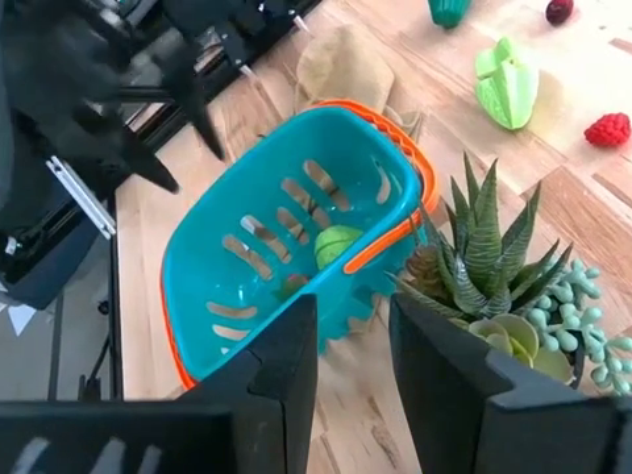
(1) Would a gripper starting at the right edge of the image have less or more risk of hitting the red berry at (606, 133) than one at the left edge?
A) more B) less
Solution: A
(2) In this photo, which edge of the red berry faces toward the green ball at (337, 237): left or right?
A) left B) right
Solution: A
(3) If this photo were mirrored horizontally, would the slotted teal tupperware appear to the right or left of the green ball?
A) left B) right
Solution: B
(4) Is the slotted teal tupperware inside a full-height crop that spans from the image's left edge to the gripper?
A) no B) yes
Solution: B
